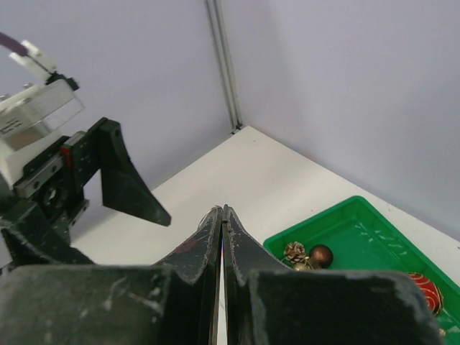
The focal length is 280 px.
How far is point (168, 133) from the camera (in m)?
0.859
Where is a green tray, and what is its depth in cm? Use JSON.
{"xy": [363, 241], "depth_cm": 60.0}
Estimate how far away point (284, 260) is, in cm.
58.5
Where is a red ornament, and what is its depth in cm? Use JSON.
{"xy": [432, 292], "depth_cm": 44.7}
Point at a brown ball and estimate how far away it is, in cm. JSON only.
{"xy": [320, 253], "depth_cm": 55.6}
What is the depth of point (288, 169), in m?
0.785
